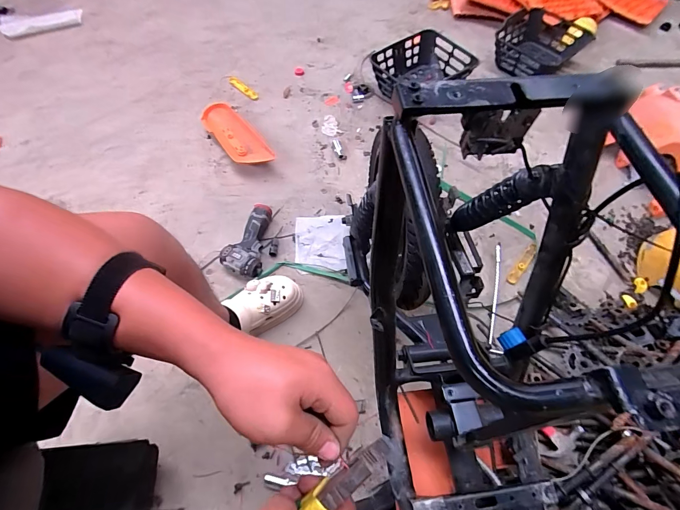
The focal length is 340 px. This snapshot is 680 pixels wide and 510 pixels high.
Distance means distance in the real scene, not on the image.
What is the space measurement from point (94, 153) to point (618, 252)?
1.69 m

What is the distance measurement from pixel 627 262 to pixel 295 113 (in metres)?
1.16

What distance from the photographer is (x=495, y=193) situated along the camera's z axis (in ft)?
1.71

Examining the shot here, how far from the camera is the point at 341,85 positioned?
52.83 inches

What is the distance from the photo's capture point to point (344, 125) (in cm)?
123.8

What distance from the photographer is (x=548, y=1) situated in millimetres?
1622

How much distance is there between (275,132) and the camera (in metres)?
1.18

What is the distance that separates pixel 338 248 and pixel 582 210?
653 mm

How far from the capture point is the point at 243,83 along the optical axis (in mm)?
1270

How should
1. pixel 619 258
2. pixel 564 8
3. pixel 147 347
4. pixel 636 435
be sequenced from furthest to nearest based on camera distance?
pixel 564 8 → pixel 619 258 → pixel 636 435 → pixel 147 347

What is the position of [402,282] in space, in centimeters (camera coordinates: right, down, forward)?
(11.7, 5.1, 64.0)

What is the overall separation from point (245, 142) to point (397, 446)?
99.0 centimetres

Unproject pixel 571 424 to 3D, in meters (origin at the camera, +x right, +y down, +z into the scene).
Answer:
(0.507, 0.372, 0.752)

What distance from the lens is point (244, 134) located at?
3.747ft

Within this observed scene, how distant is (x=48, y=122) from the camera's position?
3.868 feet

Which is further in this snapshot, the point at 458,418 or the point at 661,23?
the point at 661,23

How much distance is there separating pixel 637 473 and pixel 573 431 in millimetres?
142

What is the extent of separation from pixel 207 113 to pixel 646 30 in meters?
2.21

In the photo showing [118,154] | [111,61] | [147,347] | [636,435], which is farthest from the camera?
[111,61]

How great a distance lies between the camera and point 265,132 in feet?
3.88

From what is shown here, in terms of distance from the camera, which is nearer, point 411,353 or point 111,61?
point 411,353

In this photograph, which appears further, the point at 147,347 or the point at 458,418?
the point at 458,418

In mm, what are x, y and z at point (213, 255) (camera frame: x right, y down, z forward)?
(-352, 1, 953)
